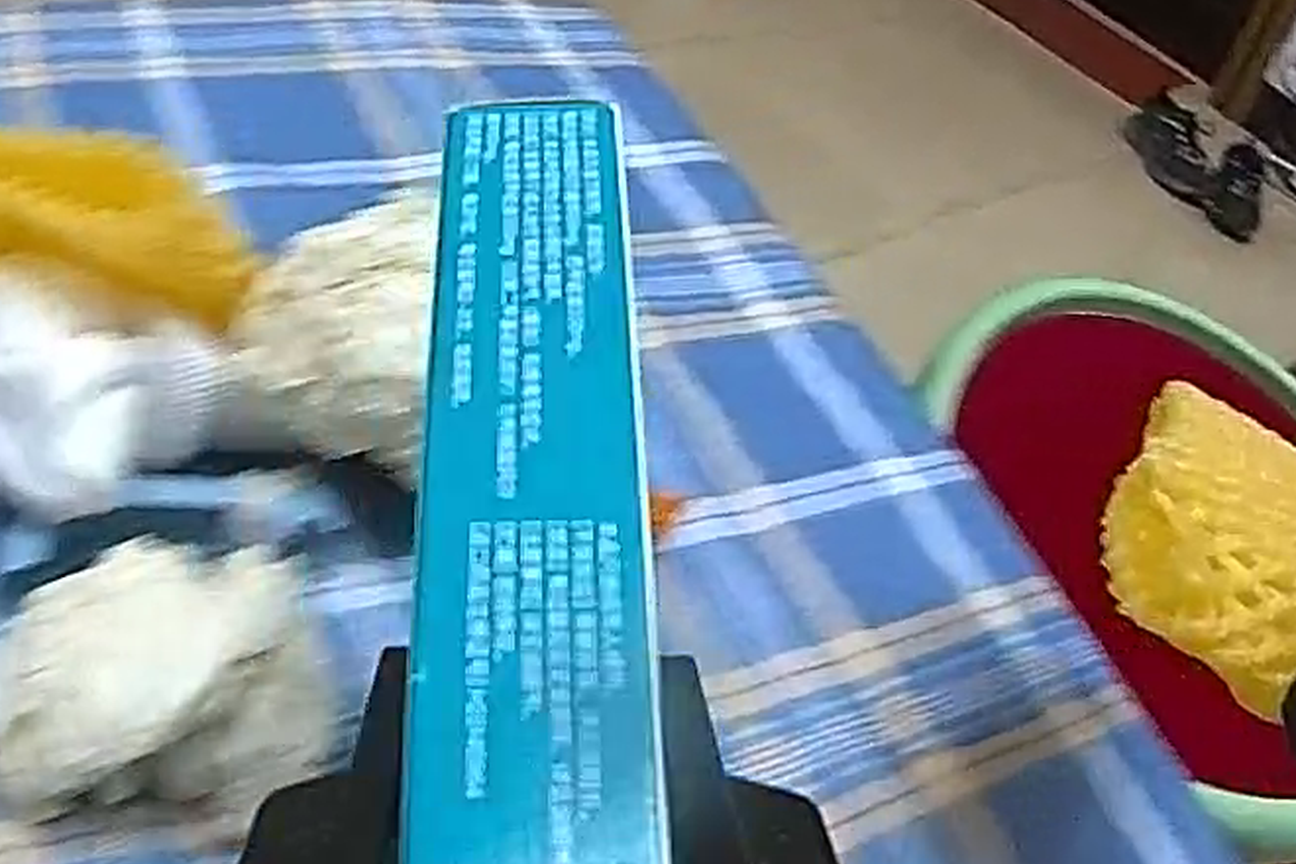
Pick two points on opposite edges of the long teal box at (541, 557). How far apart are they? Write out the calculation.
Real span ≈ 1.8 cm
Opposite edges: (417, 557), (650, 557)
Apparent span = 650 − 417 = 233 px
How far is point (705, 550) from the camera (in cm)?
28.6
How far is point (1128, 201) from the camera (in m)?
1.85
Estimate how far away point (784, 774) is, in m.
0.24
